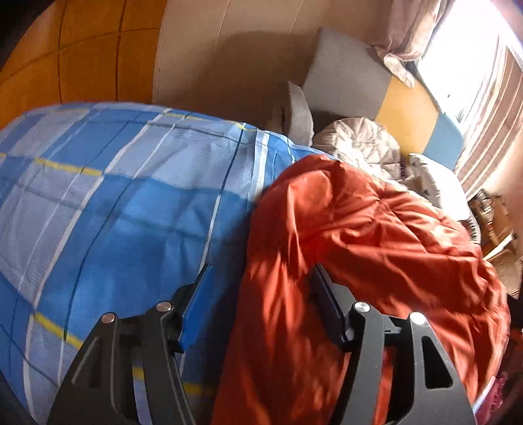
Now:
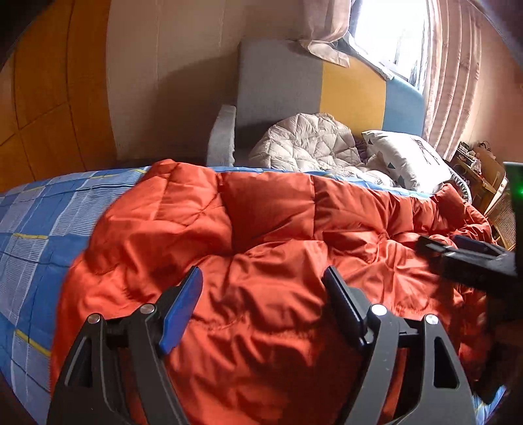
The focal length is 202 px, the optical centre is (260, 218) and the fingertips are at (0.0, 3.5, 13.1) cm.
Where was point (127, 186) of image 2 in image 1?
[230, 139]
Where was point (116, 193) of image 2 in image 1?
[216, 142]
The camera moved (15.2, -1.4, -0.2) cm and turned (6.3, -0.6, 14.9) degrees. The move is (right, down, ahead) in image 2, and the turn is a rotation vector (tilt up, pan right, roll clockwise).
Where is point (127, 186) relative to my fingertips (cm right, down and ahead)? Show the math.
Match in image 1: (230, 139)
Lens distortion: too large to triangulate
Depth by eye ~ 26.6 cm
Right of the camera ~ -21.1 cm
Down from the camera ~ -5.1 cm
Offset = (right, down, depth) - fingertips = (-21.1, -5.1, 26.6) - (0.0, 3.5, 13.1) = (-21.1, -8.6, 13.5) cm
Between the fingers? no
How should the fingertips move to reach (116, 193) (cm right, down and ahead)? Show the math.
Match in image 1: (216, 142)
Lens distortion: too large to triangulate
Depth by eye ~ 25.3 cm
Right of the camera ~ -22.3 cm
Down from the camera ~ -4.0 cm
Offset = (right, down, depth) - fingertips = (-22.3, -4.0, 25.3) - (0.0, 3.5, 13.1) = (-22.3, -7.5, 12.2) cm
Between the fingers? no
